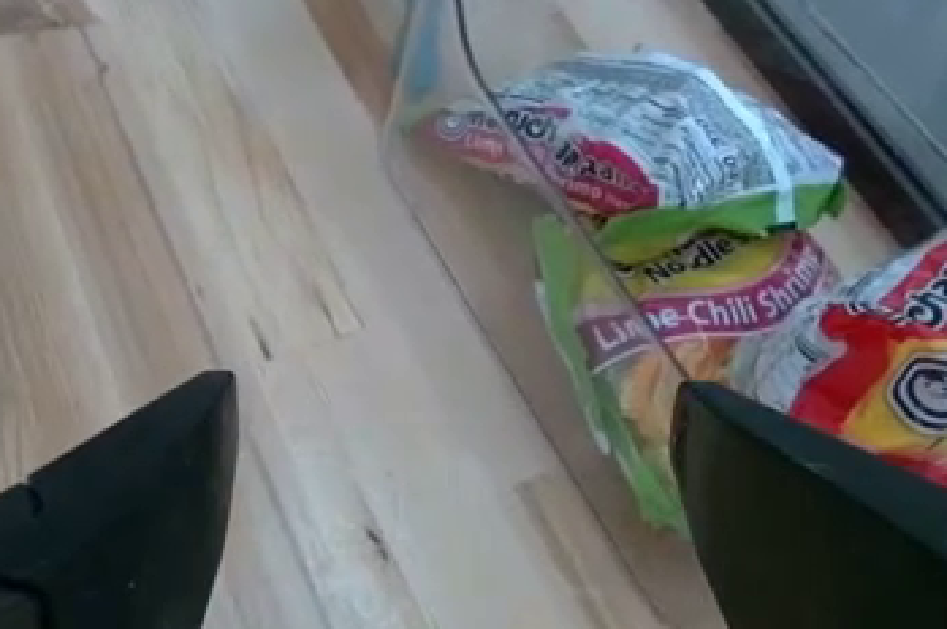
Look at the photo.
Ignoring sideways offset, the packet at (910,364) is ahead of the fingertips along the approach axis by 10.5 cm.
Measured sideways from the fingers, the position of the packet at (910,364) is 12.5 cm to the right.
